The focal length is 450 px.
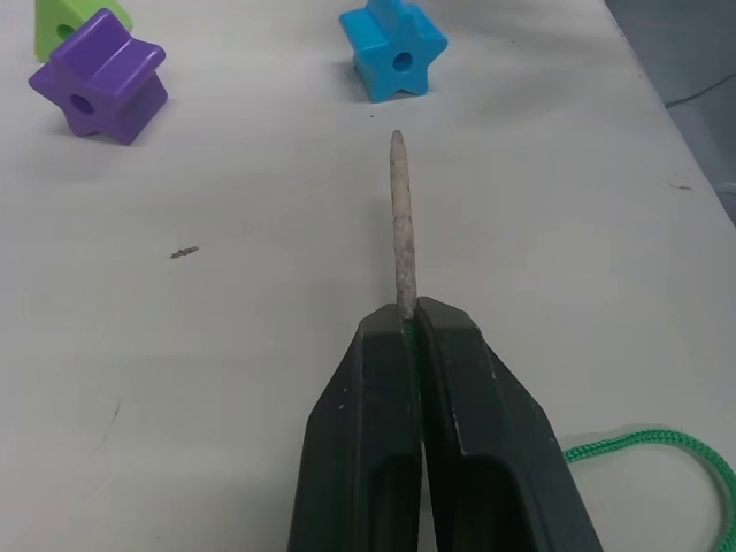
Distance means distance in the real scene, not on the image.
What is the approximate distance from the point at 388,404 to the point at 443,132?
11.9cm

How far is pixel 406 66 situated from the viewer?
16.0 cm

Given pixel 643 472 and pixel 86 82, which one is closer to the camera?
pixel 643 472

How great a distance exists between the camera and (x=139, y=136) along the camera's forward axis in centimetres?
16.0

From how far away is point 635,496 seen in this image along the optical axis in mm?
89

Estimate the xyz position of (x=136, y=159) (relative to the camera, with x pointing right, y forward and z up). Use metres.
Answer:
(-0.079, 0.153, 0.039)

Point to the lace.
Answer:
[399,220]

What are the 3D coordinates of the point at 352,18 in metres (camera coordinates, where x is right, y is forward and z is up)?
(-0.006, 0.162, 0.092)

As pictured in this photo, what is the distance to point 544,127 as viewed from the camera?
0.521 feet

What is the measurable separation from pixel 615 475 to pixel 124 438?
10.4 cm

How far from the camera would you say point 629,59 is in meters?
0.188

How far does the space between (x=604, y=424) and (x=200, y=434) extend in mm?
87

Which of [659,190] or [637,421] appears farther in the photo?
[659,190]

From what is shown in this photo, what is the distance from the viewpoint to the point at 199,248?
0.126 meters

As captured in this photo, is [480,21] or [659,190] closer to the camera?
[659,190]

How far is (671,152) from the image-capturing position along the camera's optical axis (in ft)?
0.501

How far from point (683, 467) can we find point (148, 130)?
18.4cm

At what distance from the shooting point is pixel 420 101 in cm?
16.9
